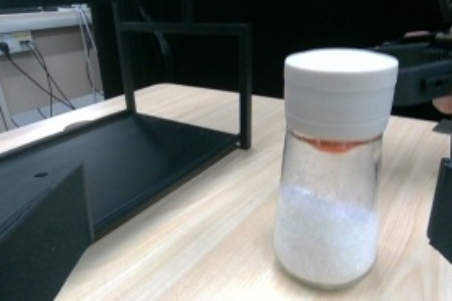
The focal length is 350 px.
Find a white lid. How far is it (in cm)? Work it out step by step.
Location: (339, 80)
Endpoints: (285, 94), (392, 94)
Span in pixels = 392 − 285 = 107 px
Actual span ≈ 4.9 cm
Depth = focal length × actual span ÷ span in pixels = 350 × 4.9 ÷ 107 = 16.0 cm
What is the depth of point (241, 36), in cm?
33.7
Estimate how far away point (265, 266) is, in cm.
22.2
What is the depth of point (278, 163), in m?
0.352
